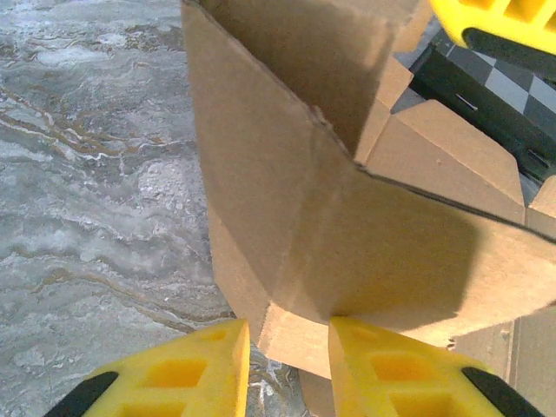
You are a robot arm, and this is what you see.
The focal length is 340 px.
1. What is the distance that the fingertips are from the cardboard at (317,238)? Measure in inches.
The gap is 1.5 inches.
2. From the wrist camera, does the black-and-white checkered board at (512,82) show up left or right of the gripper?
Right.
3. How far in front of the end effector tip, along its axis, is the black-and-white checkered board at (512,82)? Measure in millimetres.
About 255 millimetres.
